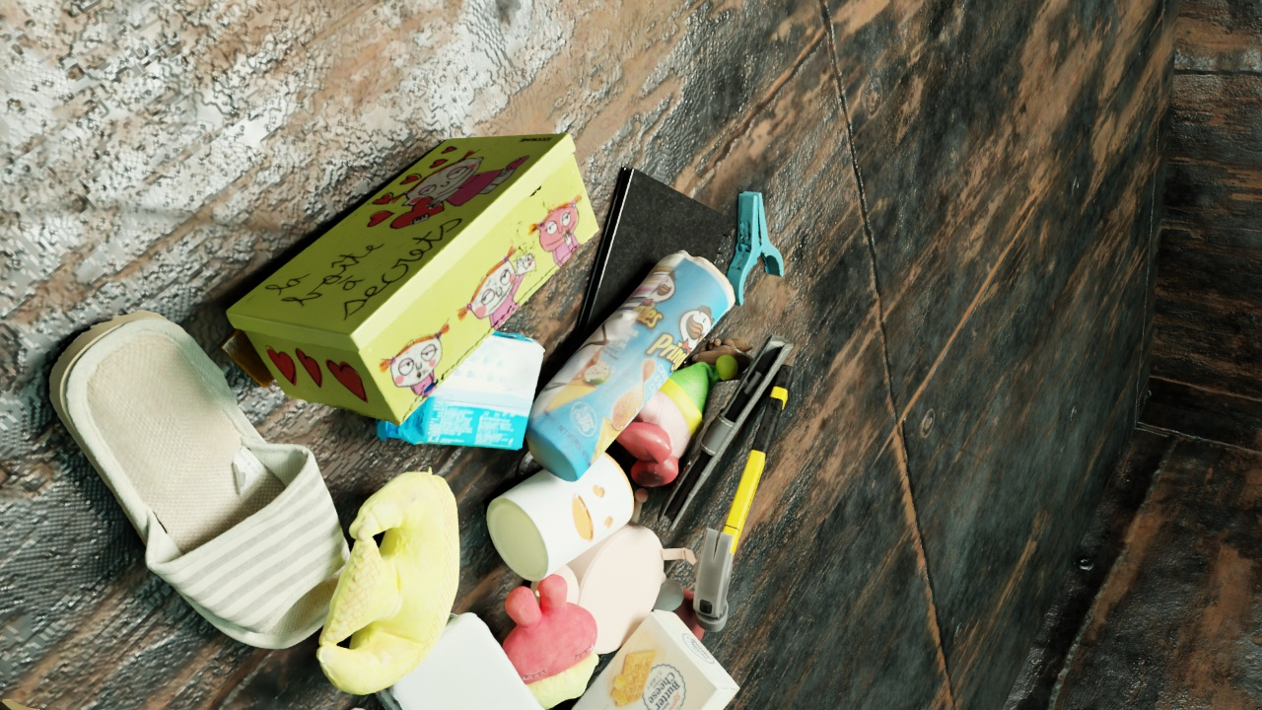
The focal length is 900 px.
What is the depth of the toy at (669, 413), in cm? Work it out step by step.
Edge pixels: (721, 355), (643, 487)
Actual size: about 14.7 cm
Apparent size = sqrt((721 - 643)^2 + (487 - 355)^2) = 153 px
Depth = focal length * actual size / apparent size = 900 * 14.7 / 153 = 86.5 cm
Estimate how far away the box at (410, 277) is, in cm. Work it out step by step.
Edge pixels: (258, 382), (569, 136)
Actual size: about 25.8 cm
Apparent size = sqrt((569 - 258)^2 + (382 - 136)^2) = 397 px
Depth = focal length * actual size / apparent size = 900 * 25.8 / 397 = 58.5 cm
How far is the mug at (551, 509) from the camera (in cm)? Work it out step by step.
Edge pixels: (497, 551), (624, 472)
Actual size: about 13.2 cm
Apparent size = sqrt((624 - 497)^2 + (551 - 472)^2) = 150 px
Depth = focal length * actual size / apparent size = 900 * 13.2 / 150 = 79.2 cm
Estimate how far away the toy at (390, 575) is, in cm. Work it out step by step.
Edge pixels: (426, 471), (365, 695)
Actual size: about 17.4 cm
Apparent size = sqrt((426 - 365)^2 + (695 - 471)^2) = 232 px
Depth = focal length * actual size / apparent size = 900 * 17.4 / 232 = 67.5 cm
